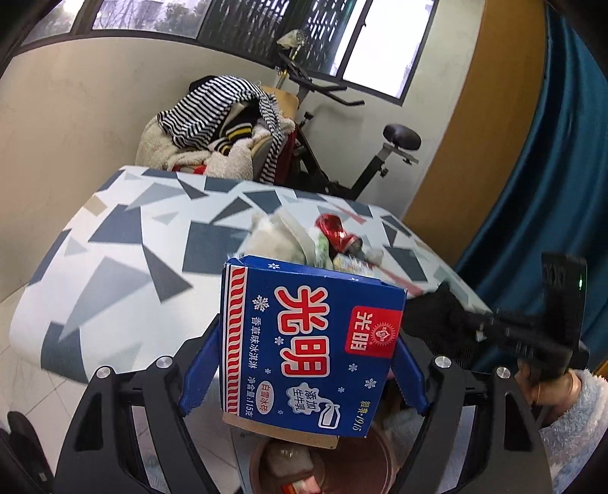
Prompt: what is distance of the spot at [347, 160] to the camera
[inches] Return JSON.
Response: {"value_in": 54.6}

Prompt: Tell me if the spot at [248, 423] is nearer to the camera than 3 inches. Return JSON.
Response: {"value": false}

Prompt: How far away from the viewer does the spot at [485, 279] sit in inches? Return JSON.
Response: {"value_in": 25.1}

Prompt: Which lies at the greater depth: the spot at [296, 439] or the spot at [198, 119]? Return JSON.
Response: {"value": "spot at [198, 119]"}

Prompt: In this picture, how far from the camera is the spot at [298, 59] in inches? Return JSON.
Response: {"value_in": 52.7}

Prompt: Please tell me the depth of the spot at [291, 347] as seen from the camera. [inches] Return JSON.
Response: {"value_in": 3.7}

